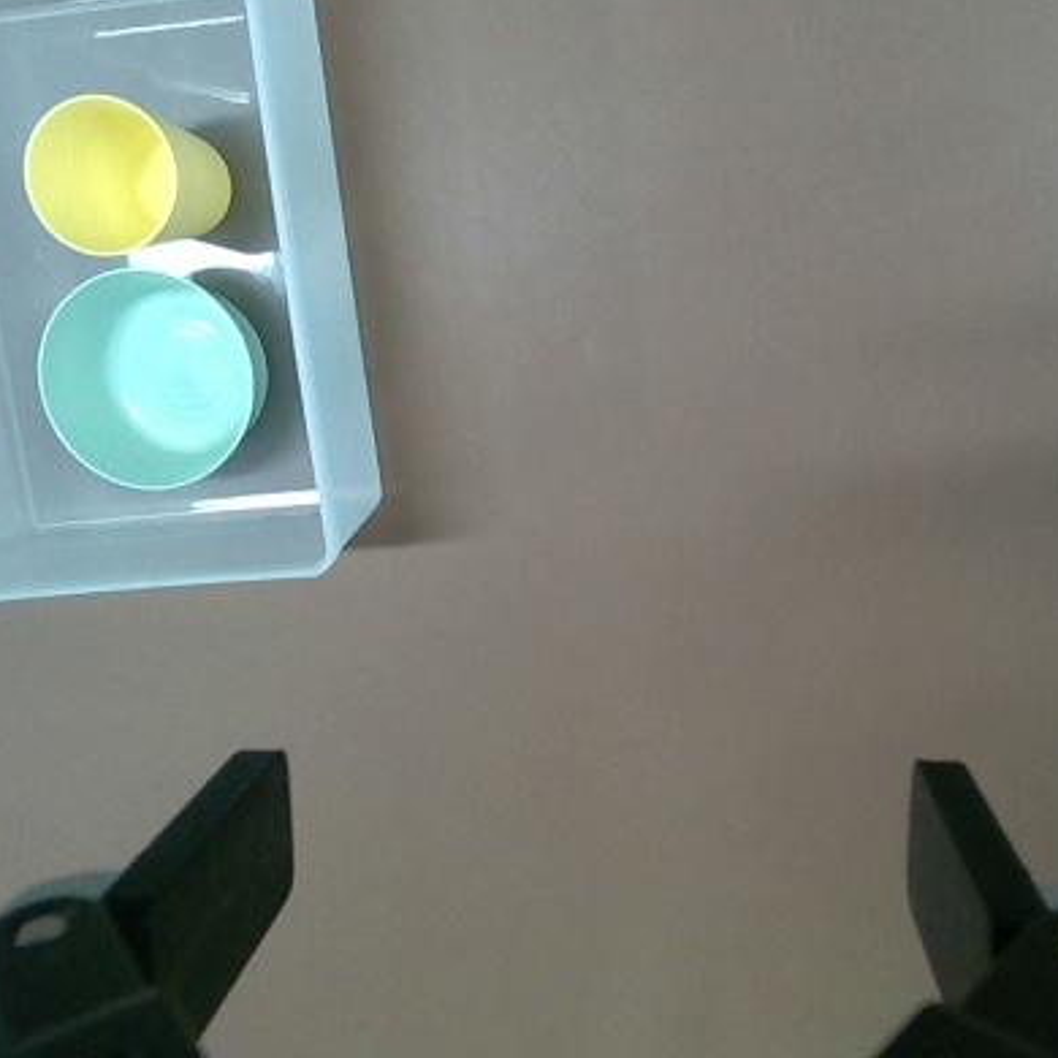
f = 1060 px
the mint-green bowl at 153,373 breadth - 11.7 centimeters.
